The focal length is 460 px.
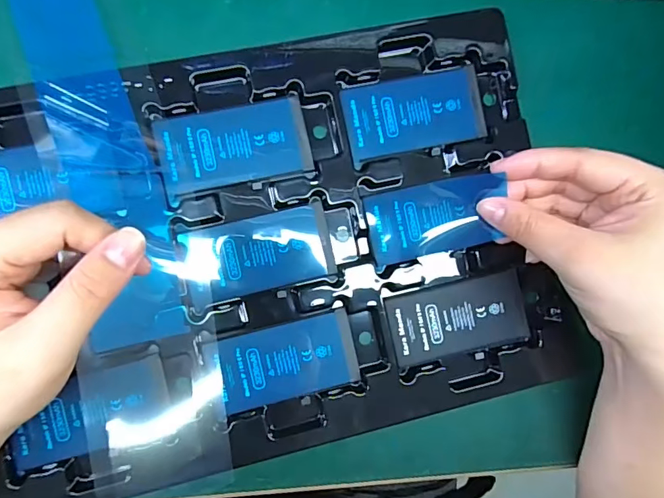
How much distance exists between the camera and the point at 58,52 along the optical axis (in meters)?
0.235

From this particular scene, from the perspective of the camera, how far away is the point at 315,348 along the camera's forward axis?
0.871ft

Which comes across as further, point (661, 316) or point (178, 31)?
point (178, 31)

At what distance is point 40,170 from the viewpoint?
9.37 inches

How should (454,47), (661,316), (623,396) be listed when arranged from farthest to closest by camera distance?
(454,47) > (623,396) > (661,316)

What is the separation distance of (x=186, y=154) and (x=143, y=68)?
0.049 metres

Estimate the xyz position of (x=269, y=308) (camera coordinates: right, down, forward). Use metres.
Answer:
(-0.037, 0.035, 0.265)

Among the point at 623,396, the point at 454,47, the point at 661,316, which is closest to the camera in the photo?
the point at 661,316

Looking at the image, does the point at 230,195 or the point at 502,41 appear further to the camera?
the point at 502,41

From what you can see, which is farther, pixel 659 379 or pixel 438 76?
pixel 438 76

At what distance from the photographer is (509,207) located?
0.845ft

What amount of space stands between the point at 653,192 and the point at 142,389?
0.275 meters

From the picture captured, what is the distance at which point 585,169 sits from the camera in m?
0.240

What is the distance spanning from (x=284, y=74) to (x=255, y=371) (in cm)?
16.8

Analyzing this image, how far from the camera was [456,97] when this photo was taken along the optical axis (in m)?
0.286

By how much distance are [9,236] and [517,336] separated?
27.0cm

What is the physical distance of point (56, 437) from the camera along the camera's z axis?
235 millimetres

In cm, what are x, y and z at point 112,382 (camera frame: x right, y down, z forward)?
(-12.0, 7.3, 24.1)

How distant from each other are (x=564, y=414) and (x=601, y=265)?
118 mm

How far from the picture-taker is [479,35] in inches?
11.19

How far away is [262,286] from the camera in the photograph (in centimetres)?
26.5

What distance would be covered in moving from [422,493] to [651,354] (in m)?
0.238

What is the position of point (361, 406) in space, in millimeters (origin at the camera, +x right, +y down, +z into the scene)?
(16, 90, 262)
